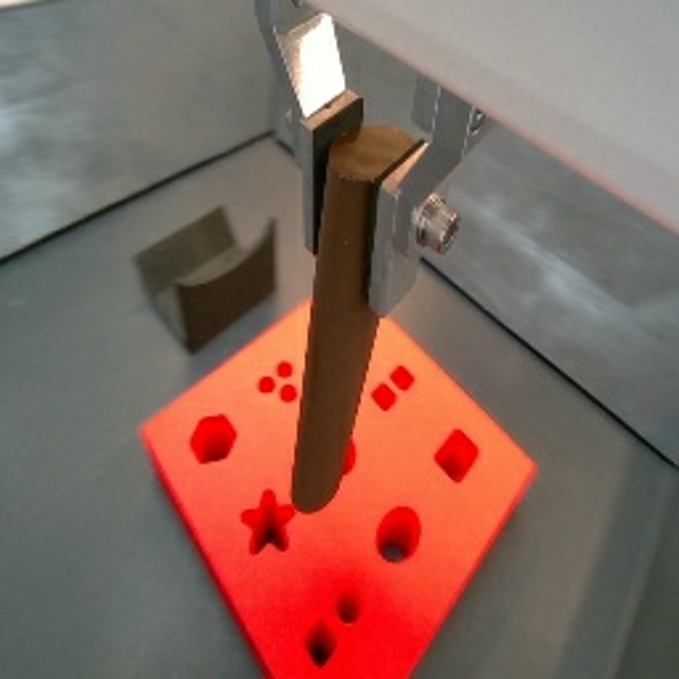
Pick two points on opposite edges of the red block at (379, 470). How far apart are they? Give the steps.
Physical size ≈ 23.3 cm
Endpoints: (220, 592), (471, 401)
Apparent size = sqrt((471 - 220)^2 + (592 - 401)^2) = 315 px
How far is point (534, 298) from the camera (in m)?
0.473
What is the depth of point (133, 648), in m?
0.291
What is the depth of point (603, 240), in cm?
45.0
